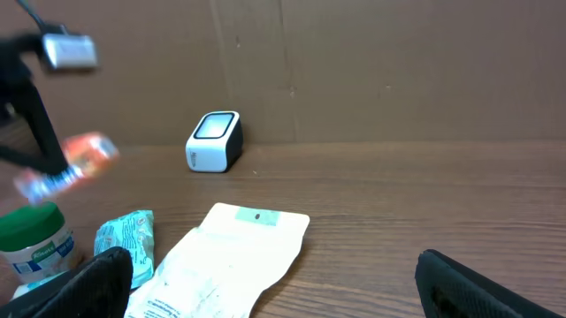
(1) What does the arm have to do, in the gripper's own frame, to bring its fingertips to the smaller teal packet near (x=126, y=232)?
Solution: Left 205 mm; down 176 mm; forward 230 mm
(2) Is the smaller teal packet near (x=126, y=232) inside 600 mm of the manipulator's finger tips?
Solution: Yes
